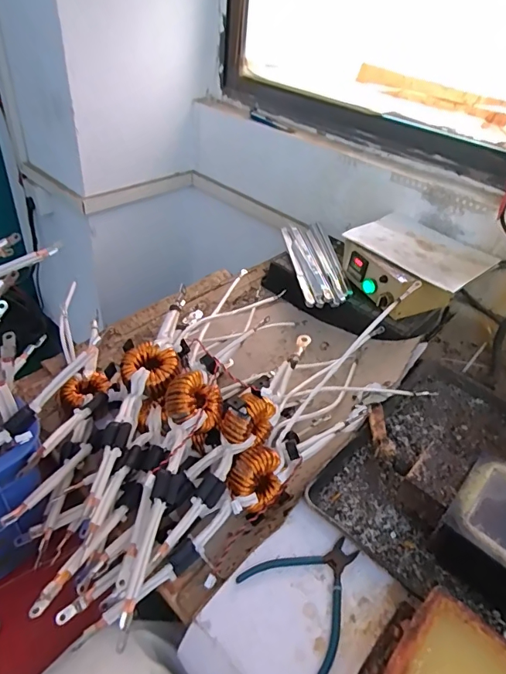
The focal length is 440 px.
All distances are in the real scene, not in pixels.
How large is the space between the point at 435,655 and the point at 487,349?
610 mm

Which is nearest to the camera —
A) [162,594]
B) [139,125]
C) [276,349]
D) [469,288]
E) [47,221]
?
[162,594]

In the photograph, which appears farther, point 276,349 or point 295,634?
point 276,349

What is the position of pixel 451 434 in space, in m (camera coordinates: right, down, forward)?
(0.318, 0.157, 0.704)

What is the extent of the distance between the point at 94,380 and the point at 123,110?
0.828 m

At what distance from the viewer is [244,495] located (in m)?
0.539

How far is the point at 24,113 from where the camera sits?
1.286 metres

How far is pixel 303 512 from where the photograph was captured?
573 millimetres

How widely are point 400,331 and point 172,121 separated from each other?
0.946m

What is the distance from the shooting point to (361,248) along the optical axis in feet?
2.934

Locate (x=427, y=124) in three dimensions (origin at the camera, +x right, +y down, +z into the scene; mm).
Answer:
(384, -467, 965)

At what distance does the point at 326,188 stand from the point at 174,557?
0.950 meters

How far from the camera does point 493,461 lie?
0.566 meters

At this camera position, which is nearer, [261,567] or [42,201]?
[261,567]

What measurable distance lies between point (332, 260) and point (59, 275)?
0.941m

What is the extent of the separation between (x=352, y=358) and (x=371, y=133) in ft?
1.945

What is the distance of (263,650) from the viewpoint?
0.457 meters

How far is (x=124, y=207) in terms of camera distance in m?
1.282

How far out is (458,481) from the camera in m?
0.548

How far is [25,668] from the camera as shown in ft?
1.604

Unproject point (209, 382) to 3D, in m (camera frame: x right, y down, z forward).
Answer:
(-0.059, 0.061, 0.588)

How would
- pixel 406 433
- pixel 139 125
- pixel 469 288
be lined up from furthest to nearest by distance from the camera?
pixel 139 125 > pixel 469 288 > pixel 406 433

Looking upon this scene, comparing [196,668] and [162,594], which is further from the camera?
[162,594]
